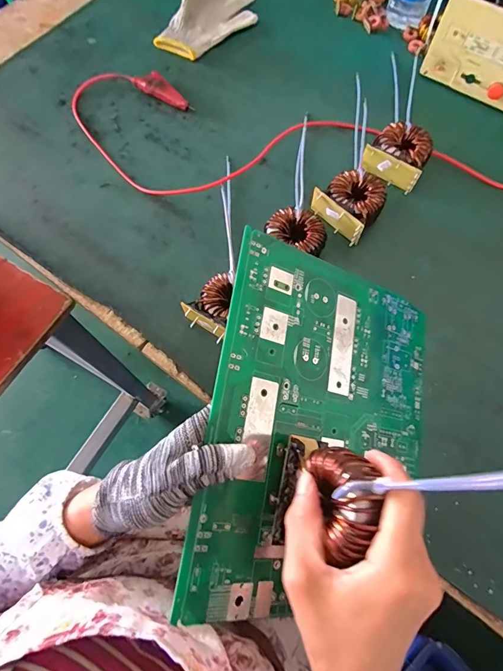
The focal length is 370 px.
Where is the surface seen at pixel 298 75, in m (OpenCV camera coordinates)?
(0.073, -0.398, 0.561)

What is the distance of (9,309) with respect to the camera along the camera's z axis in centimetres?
42.2

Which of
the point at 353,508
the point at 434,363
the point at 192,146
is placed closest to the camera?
the point at 353,508

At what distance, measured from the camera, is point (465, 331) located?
41.6cm

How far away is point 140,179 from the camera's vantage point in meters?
0.489

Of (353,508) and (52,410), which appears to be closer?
(353,508)

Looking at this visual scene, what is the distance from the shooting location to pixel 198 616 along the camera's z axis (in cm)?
23.7

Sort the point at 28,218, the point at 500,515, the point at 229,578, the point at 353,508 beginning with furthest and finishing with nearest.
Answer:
1. the point at 28,218
2. the point at 500,515
3. the point at 229,578
4. the point at 353,508

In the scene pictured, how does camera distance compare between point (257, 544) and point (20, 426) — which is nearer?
point (257, 544)

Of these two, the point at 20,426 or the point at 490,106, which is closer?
the point at 490,106

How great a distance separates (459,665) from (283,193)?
2.884ft

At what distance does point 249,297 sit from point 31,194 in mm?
372

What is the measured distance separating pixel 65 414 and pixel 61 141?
86.5 centimetres

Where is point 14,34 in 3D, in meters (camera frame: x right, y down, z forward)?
(-0.377, -0.479, 0.583)

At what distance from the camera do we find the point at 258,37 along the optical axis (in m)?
0.588

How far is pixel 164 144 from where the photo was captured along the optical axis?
50.9cm

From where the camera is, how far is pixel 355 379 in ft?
1.086

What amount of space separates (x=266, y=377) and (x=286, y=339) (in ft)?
0.124

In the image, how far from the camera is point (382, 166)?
469 millimetres

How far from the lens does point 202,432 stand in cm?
25.5

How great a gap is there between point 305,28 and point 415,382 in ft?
1.936

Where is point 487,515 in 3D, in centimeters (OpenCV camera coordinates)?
(22.0, 16.8, 34.2)

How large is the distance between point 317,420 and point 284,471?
0.179 feet
